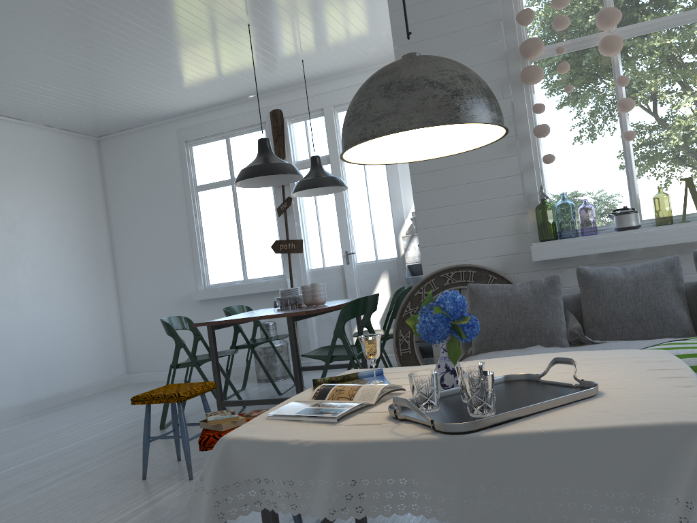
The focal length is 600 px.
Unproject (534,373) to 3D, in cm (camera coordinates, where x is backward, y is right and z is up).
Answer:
(-225, 69, -38)

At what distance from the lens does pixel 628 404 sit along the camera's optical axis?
1665 millimetres

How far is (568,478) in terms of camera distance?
1.51 m

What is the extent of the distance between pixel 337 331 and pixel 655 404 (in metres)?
3.05

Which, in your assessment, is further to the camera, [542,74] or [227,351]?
[227,351]

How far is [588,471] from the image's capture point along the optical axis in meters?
1.50

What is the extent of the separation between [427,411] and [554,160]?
3.11 metres

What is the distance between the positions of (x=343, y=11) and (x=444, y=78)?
4.30 m

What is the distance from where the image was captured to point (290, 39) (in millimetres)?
6281

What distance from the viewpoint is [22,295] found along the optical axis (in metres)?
7.45

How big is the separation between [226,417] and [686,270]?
3337mm

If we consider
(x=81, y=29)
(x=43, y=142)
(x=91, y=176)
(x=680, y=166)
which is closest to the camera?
(x=680, y=166)

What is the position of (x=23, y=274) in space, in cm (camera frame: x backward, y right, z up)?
(-750, -404, -3)

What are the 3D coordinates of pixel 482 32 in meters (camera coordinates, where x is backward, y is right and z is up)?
(-4.63, 1.03, 1.84)

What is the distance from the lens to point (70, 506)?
143 inches

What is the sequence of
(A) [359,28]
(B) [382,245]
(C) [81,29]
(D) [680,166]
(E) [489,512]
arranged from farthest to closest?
(B) [382,245] > (A) [359,28] > (C) [81,29] > (D) [680,166] > (E) [489,512]

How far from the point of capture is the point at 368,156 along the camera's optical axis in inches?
93.9

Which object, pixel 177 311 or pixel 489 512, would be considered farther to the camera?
pixel 177 311

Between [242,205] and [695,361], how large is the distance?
6203mm

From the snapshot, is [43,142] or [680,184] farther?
[43,142]

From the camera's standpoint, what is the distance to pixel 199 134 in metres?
8.32

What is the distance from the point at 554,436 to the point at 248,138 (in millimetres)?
7222

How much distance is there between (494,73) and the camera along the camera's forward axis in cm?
461
